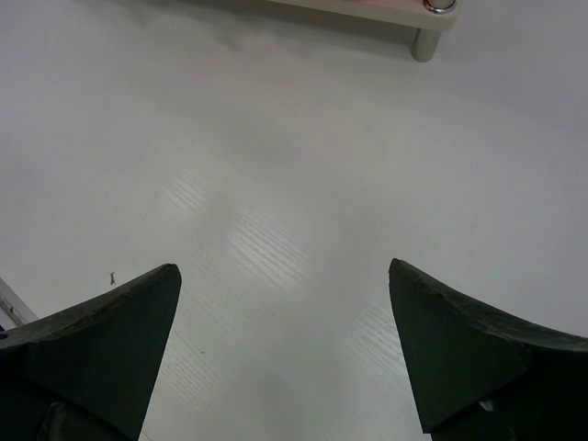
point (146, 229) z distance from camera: 0.36 metres
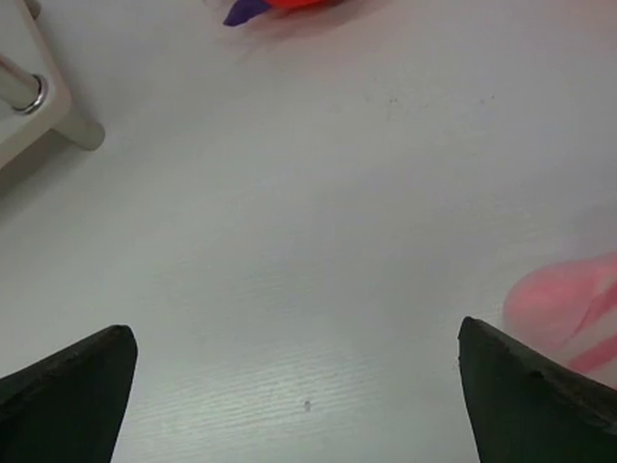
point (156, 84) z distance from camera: 0.44 metres
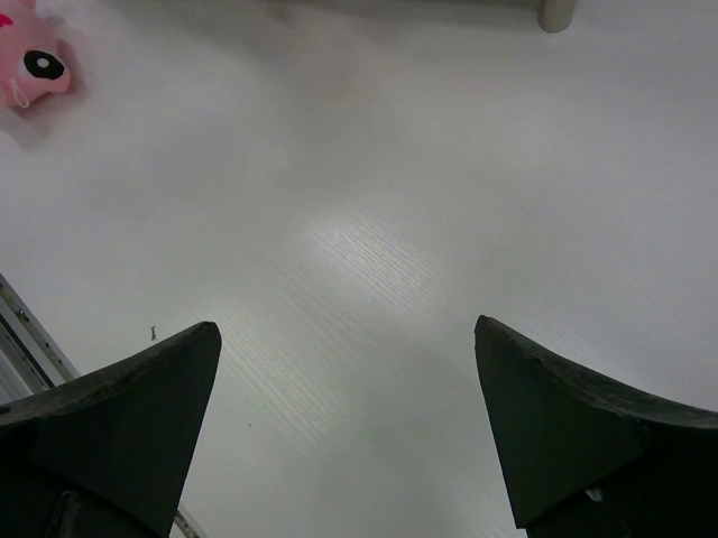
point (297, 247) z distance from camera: 0.35 metres
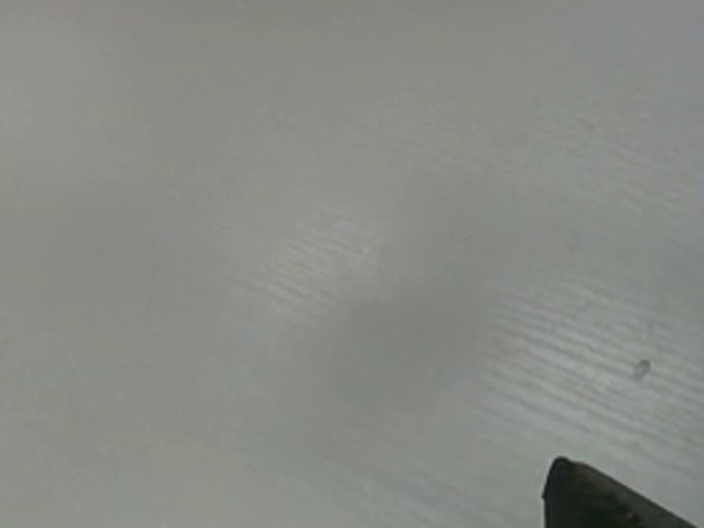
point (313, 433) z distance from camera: 0.34 metres
